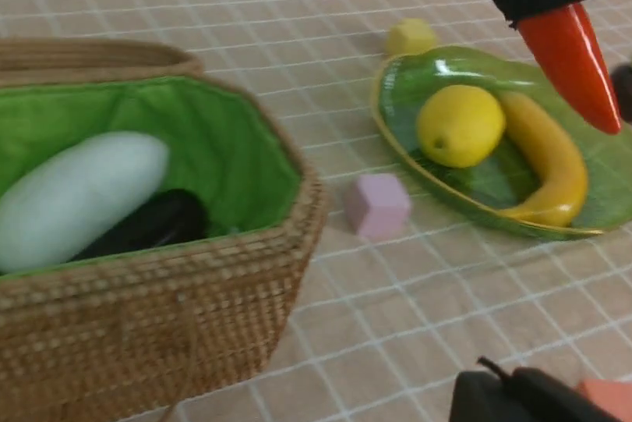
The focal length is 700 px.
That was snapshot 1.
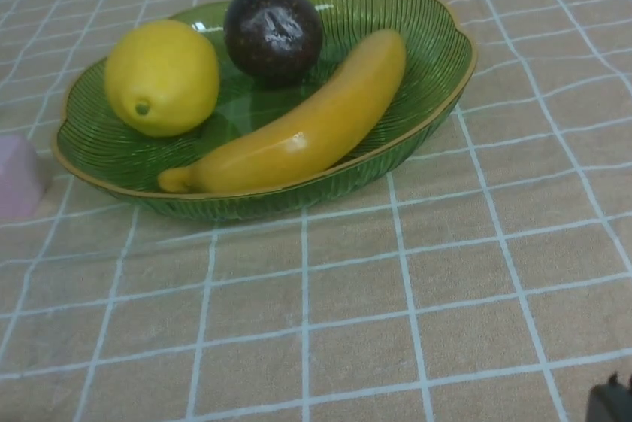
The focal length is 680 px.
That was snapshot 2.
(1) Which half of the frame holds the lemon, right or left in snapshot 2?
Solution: left
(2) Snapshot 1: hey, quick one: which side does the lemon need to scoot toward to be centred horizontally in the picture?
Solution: left
